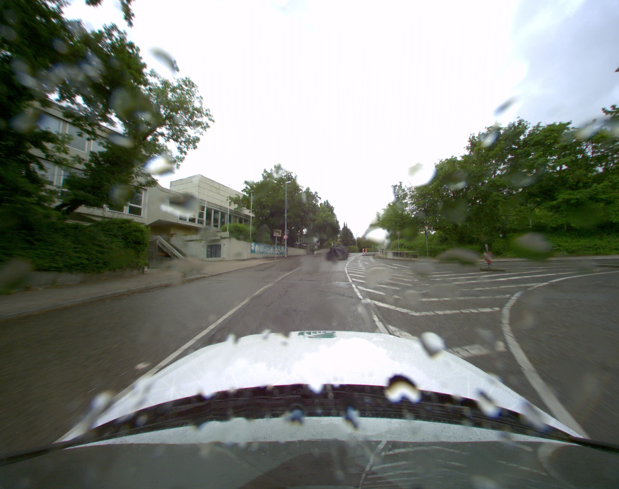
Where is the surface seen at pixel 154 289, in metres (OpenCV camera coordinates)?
(-5.90, 1.69, 8.58)

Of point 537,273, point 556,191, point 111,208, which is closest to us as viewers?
point 537,273

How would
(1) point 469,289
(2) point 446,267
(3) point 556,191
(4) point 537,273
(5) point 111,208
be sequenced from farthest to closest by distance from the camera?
(3) point 556,191 > (2) point 446,267 > (5) point 111,208 > (4) point 537,273 > (1) point 469,289

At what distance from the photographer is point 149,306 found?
591 centimetres

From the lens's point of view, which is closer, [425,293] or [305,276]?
[425,293]

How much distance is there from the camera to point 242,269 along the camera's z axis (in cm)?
1646

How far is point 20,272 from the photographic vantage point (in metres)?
7.08

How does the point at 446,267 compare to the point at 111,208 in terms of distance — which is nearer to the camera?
the point at 111,208

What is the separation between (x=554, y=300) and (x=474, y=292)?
1.68 m

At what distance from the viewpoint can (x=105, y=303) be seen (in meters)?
6.18

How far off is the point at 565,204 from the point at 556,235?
2726mm

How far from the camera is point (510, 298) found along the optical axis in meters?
5.99

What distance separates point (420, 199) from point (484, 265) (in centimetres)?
2460

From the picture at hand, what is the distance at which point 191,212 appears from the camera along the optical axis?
3914cm

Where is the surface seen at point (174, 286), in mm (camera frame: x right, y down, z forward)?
(-5398, 1674, 8997)

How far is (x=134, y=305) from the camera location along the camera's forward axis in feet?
19.3

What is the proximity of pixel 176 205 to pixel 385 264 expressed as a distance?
28101 mm

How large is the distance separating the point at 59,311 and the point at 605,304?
1269cm

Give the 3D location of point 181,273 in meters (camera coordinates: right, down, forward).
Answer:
(-7.36, 1.66, 12.89)

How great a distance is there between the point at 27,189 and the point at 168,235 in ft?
91.2

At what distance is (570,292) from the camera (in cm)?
644

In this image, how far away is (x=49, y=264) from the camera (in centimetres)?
782

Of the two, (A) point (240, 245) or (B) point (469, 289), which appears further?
(A) point (240, 245)
